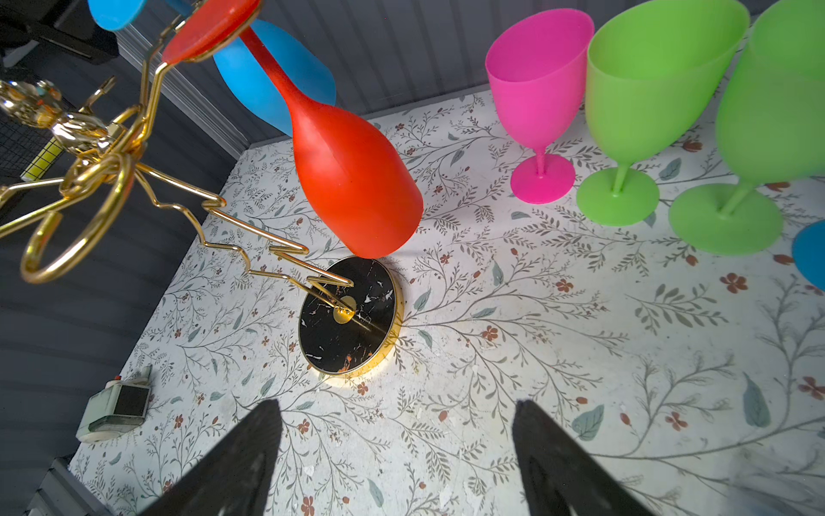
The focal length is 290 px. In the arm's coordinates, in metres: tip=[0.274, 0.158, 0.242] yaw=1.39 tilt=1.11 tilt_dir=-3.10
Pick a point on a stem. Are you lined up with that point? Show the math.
Stem: pixel (726, 213)
Where the gripper would land if it went straight down: (495, 442)
Gap right in the picture: about 0.242 m
Gap up in the picture: about 0.162 m
Picture right, in the arm's axes = (cos(yaw), sin(yaw)) = (cos(1.39), sin(1.39)) = (0.180, 0.984)
Picture up, in the arm's axes = (-sin(yaw), cos(yaw)) = (-0.984, 0.180)
Move = gap right * picture right + gap up * picture up = 0.242 * (0.180, 0.984) + 0.162 * (-0.984, 0.180) = (-0.116, 0.267) m
New position = tip + move = (0.274, 0.158) + (-0.116, 0.267) = (0.158, 0.425) m
Distance to move = sqrt((-0.116)^2 + 0.267^2) = 0.291 m
Lined up (within 0.02 m)? 0.291 >= 0.02, so no
